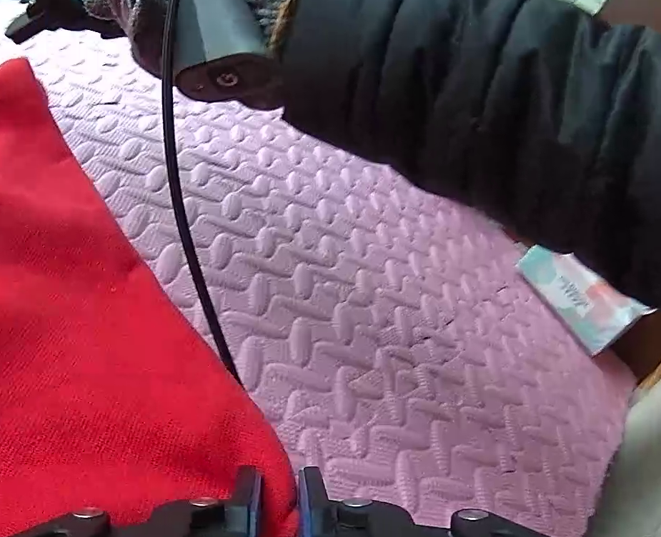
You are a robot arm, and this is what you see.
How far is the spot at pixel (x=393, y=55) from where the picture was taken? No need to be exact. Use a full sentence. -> The spot at pixel (x=393, y=55) is at a depth of 197mm.
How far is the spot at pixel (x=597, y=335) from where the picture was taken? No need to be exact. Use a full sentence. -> The spot at pixel (x=597, y=335) is at a depth of 459mm.
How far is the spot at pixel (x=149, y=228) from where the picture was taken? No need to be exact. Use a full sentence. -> The spot at pixel (x=149, y=228) is at a depth of 293mm.
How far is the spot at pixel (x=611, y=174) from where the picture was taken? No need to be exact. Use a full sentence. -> The spot at pixel (x=611, y=174) is at a depth of 186mm.
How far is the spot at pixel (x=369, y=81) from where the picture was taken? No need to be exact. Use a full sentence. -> The spot at pixel (x=369, y=81) is at a depth of 204mm.
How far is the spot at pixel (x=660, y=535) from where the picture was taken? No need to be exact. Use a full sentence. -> The spot at pixel (x=660, y=535) is at a depth of 364mm.
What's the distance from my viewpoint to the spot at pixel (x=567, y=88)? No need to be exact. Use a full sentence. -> From where the picture was taken, the spot at pixel (x=567, y=88) is about 190mm away.
